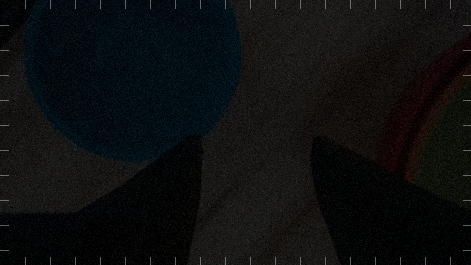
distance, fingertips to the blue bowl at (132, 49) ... 19.8 centimetres
